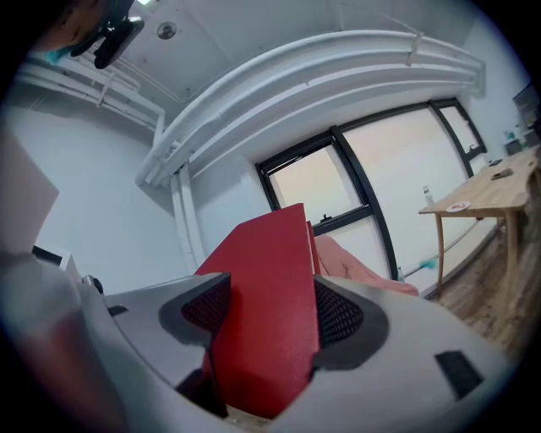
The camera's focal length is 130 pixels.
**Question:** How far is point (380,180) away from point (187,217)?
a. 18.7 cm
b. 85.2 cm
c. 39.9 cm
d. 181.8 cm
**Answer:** d. 181.8 cm

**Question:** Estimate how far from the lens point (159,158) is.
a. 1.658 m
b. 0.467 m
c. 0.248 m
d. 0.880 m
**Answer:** d. 0.880 m

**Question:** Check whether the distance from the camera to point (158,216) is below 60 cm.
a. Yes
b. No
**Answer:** b. No

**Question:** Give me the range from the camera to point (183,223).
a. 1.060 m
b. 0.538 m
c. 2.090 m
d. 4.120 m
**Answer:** a. 1.060 m

